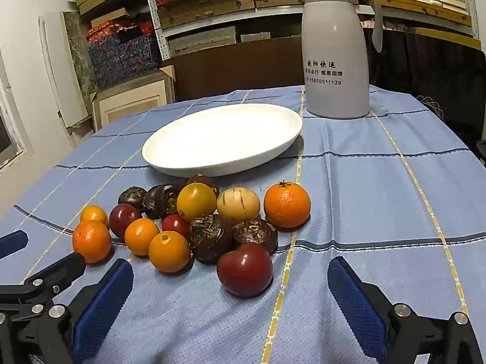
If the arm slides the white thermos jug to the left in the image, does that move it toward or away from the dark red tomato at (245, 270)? toward
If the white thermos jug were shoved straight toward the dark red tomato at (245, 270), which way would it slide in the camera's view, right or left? left
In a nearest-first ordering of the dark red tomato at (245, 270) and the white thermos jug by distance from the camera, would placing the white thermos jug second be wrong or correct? correct
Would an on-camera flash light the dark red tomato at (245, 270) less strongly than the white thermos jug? no
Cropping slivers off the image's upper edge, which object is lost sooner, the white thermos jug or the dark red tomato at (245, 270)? the white thermos jug
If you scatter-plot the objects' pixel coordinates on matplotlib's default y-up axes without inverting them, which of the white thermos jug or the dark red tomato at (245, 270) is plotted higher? the dark red tomato
